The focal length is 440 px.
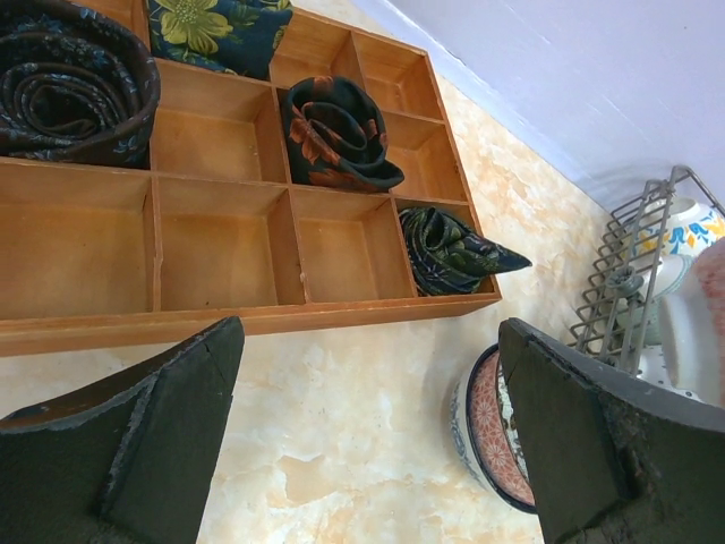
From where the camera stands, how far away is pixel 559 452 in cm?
9.9

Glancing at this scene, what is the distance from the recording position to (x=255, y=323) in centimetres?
26.5

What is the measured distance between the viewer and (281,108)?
0.313m

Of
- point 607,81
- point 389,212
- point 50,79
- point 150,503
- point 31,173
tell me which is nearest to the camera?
point 150,503

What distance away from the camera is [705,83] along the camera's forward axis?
489mm

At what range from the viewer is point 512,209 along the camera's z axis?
0.499 metres

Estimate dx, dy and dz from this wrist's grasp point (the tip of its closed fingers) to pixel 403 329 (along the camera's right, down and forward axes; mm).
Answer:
(28, 27, 212)

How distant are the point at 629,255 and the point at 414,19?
14.45 inches

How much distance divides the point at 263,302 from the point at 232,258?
0.119 feet

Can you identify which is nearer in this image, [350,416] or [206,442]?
[206,442]

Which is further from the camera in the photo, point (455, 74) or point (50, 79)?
point (455, 74)

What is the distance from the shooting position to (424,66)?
1.419 feet

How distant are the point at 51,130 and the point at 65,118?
0.065 feet

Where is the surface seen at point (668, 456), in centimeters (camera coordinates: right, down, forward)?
(4.2, 2.5, 6.1)

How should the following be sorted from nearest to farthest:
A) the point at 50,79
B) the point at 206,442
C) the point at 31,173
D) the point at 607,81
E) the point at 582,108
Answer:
1. the point at 206,442
2. the point at 31,173
3. the point at 50,79
4. the point at 607,81
5. the point at 582,108

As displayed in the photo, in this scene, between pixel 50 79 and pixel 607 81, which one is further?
pixel 607 81

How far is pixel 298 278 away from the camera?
0.281 m

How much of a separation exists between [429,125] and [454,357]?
0.689ft

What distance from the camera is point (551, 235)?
52.2cm

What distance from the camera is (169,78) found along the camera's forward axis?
0.290m

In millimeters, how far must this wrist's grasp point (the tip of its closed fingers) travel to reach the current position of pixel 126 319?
136

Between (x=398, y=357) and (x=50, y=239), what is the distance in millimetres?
243

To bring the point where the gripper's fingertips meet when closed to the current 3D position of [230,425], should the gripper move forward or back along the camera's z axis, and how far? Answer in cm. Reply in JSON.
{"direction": "forward", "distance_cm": 11.9}

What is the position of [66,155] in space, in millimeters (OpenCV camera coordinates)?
(-150, -58, 218)

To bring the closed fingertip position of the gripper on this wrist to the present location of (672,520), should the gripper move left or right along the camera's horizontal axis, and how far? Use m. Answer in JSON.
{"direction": "right", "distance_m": 0.043}

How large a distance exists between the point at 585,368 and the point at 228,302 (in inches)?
9.40

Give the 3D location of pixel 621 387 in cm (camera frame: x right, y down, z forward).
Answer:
(5.0, 2.2, 8.6)
